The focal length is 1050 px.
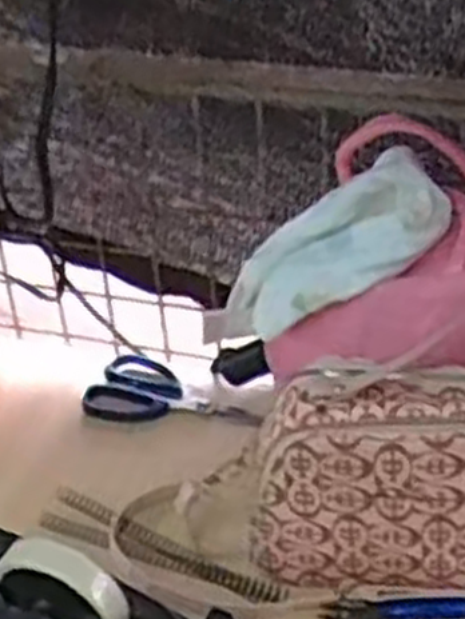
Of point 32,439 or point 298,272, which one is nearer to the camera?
point 298,272

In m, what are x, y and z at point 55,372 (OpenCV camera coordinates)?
(-0.188, 0.067, 1.133)

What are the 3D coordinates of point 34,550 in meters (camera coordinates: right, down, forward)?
(-0.122, 0.149, 0.663)

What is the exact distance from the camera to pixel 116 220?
1014 millimetres

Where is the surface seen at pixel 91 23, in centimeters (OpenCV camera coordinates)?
(-12.0, -24.5, 89.7)

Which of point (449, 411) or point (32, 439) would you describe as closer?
point (449, 411)

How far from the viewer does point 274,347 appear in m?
0.867

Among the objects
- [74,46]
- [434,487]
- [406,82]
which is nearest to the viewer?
[434,487]

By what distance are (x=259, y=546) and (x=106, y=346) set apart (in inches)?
15.42

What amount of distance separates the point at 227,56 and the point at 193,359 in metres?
0.328

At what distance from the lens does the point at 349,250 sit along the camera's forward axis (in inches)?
32.32

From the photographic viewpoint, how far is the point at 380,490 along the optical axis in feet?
2.320

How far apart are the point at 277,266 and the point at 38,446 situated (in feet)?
0.898

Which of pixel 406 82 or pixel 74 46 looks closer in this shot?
pixel 406 82

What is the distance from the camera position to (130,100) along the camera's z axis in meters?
0.934

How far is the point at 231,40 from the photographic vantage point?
86.0 cm

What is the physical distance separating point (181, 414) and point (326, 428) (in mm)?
295

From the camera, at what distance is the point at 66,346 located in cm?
112.0

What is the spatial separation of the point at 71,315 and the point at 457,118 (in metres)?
0.465

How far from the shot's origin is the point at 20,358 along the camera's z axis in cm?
113.3

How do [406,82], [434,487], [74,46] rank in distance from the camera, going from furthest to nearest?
[74,46], [406,82], [434,487]

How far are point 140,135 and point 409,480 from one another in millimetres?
419

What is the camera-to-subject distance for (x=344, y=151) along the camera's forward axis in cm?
86.9
